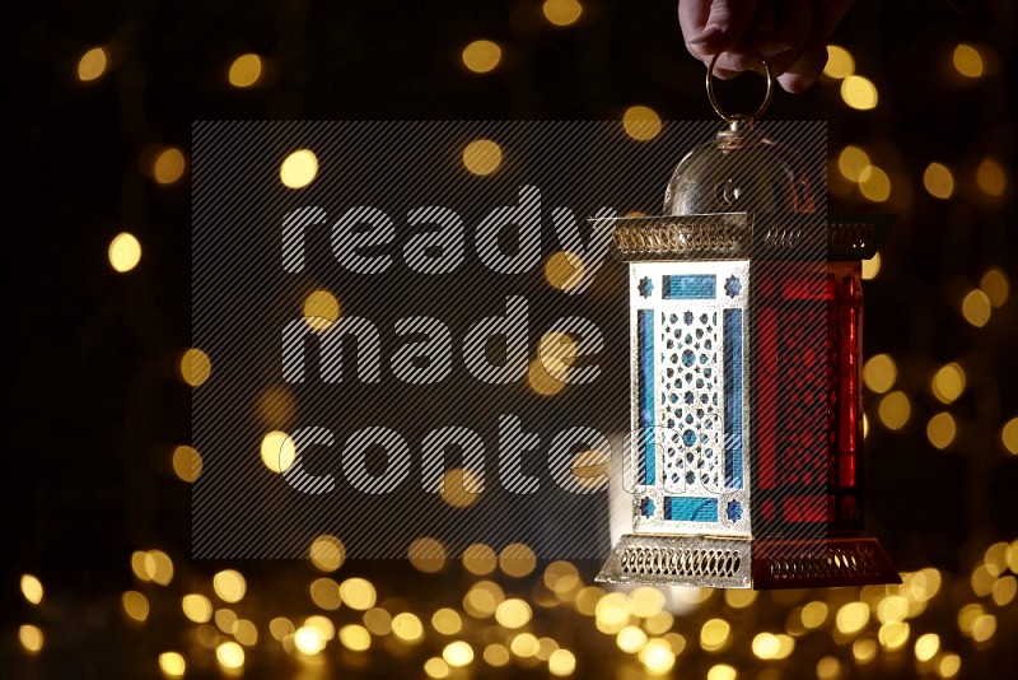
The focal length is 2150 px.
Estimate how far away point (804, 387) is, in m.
1.126
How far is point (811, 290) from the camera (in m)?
1.138
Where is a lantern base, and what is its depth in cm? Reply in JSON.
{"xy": [750, 562], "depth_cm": 111.9}
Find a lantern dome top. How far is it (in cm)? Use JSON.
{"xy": [739, 177], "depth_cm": 114.8}
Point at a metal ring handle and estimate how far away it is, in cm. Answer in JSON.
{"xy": [739, 115], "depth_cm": 117.1}
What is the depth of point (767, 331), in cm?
113.1
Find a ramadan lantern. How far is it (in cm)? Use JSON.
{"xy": [747, 378], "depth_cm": 112.3}
